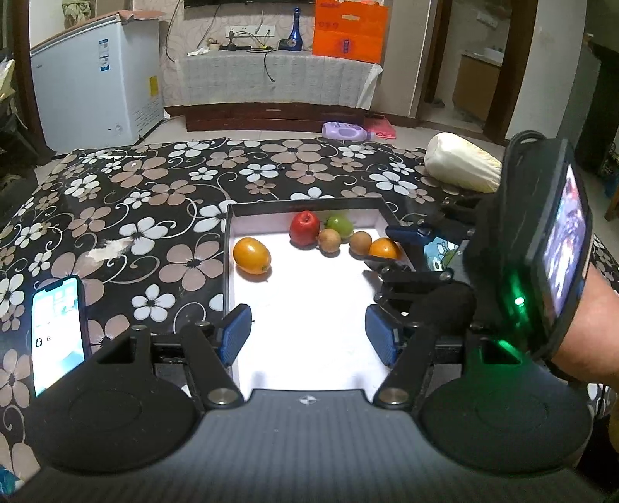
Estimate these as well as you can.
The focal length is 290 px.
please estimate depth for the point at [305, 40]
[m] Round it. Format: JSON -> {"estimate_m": 1.6}
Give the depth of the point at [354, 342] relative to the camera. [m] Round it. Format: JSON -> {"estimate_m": 0.2}
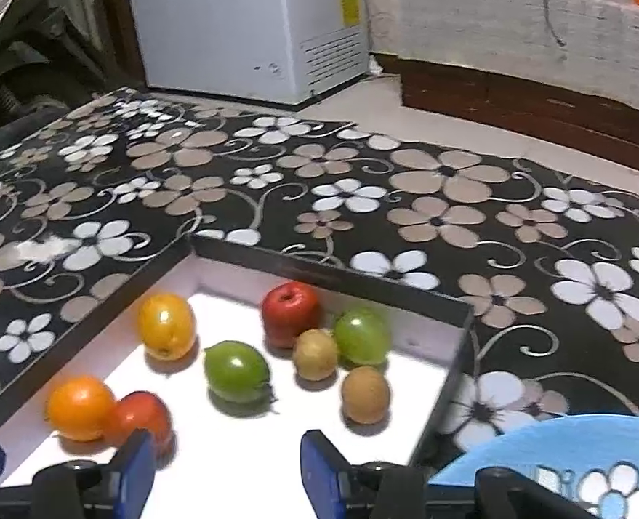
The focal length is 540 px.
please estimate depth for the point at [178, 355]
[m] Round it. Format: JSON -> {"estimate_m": 0.3}
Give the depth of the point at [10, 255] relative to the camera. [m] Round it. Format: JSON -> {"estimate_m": 0.4}
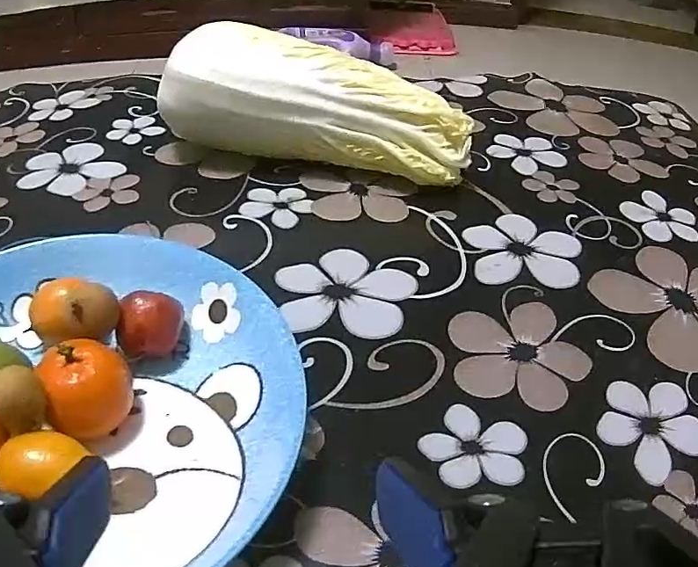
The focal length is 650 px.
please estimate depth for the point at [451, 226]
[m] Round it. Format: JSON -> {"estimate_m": 0.4}
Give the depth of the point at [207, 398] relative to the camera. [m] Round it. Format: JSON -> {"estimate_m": 0.3}
